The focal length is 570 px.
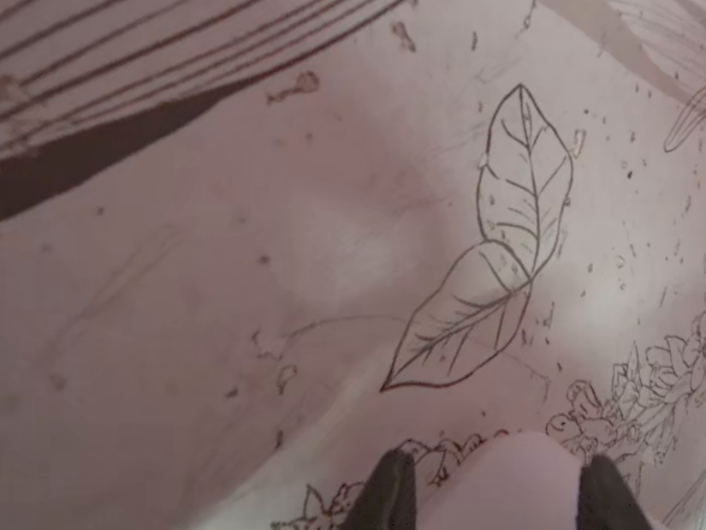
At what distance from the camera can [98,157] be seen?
94 millimetres

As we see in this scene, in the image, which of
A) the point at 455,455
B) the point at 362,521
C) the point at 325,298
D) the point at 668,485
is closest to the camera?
the point at 362,521

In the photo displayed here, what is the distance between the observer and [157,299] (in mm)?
102

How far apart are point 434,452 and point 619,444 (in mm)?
64

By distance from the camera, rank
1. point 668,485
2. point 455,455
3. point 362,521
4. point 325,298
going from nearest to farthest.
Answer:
point 362,521 < point 325,298 < point 455,455 < point 668,485

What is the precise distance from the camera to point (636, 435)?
0.536 ft

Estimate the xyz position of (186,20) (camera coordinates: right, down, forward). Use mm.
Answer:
(-25, -36, 93)

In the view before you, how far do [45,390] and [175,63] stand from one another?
0.047 m

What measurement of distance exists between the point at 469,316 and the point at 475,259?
1.2cm

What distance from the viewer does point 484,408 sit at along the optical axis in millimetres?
136

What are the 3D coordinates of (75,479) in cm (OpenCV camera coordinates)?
(-3.8, 2.8, 10.4)

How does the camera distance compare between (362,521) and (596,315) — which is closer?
(362,521)

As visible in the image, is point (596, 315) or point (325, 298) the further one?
point (596, 315)

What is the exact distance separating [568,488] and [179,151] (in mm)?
95

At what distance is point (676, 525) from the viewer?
7.14 inches

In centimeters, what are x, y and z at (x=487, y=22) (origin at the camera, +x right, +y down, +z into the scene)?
(2.8, -4.8, 11.3)

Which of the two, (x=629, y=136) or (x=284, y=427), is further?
(x=629, y=136)

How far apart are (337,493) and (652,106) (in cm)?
11.5

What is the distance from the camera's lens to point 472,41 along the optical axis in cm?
11.3

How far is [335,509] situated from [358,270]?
4.4 centimetres

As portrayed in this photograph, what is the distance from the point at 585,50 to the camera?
12.5 cm

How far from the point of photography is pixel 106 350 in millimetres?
101

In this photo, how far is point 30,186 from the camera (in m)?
0.092
